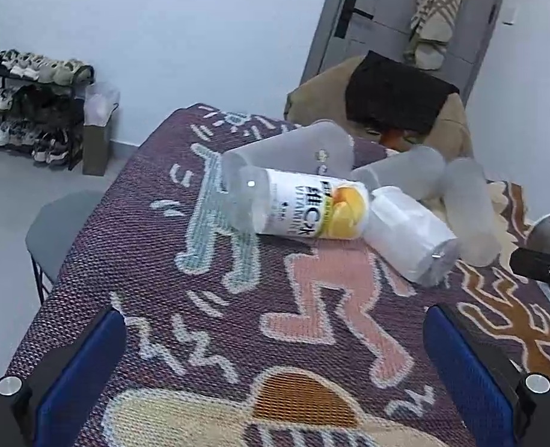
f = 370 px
[request] Is the spot at x=201, y=253 nearer to the point the photo was taken from than the spot at x=58, y=251? Return a boolean.
[reply] True
[request] Is the spot at x=59, y=372 nearer to the point the photo was taken from than the spot at x=289, y=249? Return a boolean.
[reply] True
[request] Is the spot at x=463, y=12 nearer to the point the photo was taken from than the spot at x=327, y=406? Return a boolean.
[reply] False
[request] depth from camera for the spot at x=273, y=62
Measure in m.
[reply] 1.622 metres.
[request] Report the point-to-point distance between the spot at x=273, y=62 and the spot at x=327, y=406. Measure in m.
[reply] 1.654 metres.
[request] Give the 3D distance separating the spot at x=58, y=251 and the spot at x=289, y=249. Measure in m.
[reply] 0.523 metres.
